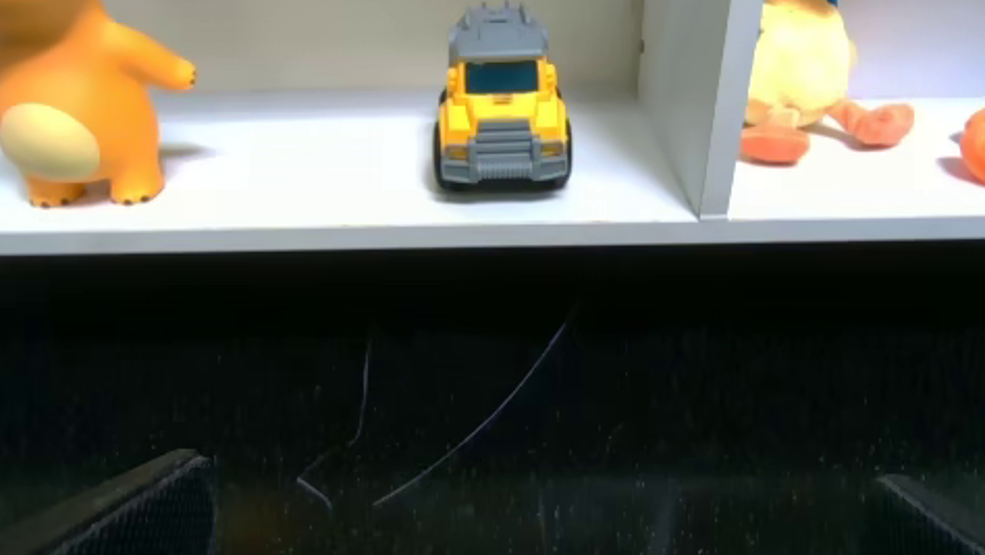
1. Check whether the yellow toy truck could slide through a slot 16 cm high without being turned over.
yes
